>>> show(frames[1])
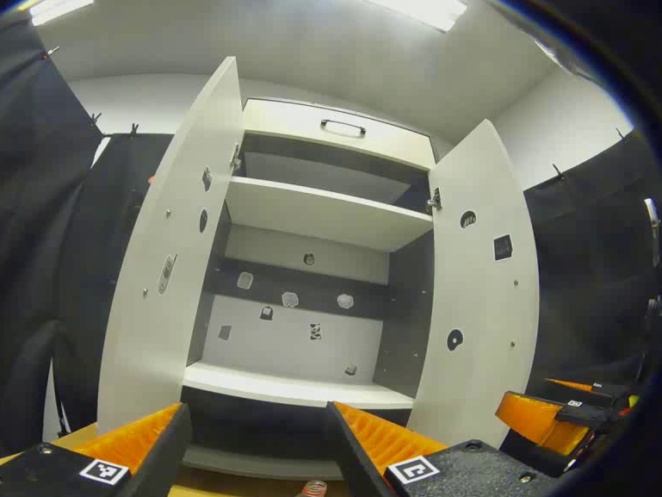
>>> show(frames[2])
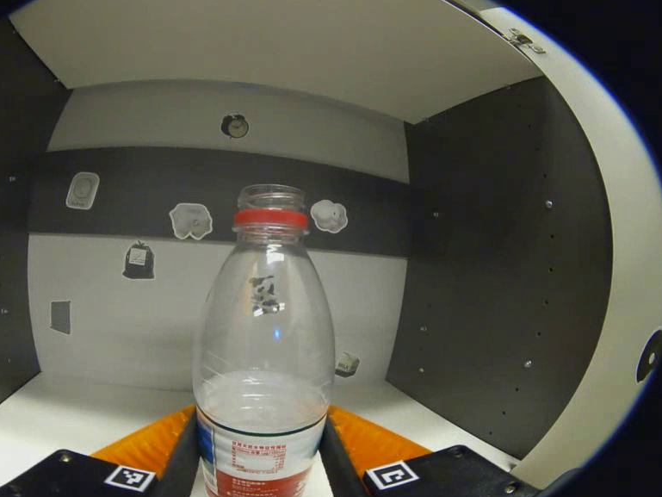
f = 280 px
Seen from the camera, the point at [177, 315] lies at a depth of 9.9 inches.
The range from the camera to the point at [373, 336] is 14.1 inches.
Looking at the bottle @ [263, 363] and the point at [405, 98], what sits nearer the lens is the bottle @ [263, 363].
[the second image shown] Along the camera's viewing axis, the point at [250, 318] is 3.5 inches out.
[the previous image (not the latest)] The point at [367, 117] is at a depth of 26.5 inches.
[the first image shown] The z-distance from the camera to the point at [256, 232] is 30.5 inches.
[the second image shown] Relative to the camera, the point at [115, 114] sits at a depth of 8.4 inches.
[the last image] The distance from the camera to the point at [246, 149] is 11.1 inches.
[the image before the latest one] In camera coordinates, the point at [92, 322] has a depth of 27.2 inches.
